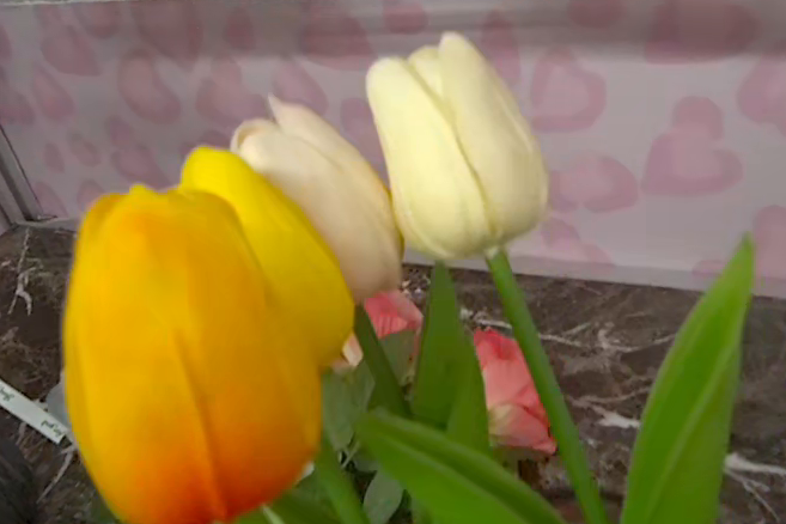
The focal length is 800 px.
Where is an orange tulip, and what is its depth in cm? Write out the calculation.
Position in the image: (182, 360)
Opposite edges: (89, 213), (254, 508)
Size in pixels = sqrt((254 - 89)^2 + (508 - 213)^2) = 338 px
Real size: about 4.3 cm
Distance = focal length * real size / size in pixels = 800 * 4.3 / 338 = 10.2 cm
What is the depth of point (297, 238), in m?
0.14
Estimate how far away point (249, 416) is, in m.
0.11
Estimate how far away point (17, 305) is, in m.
0.74
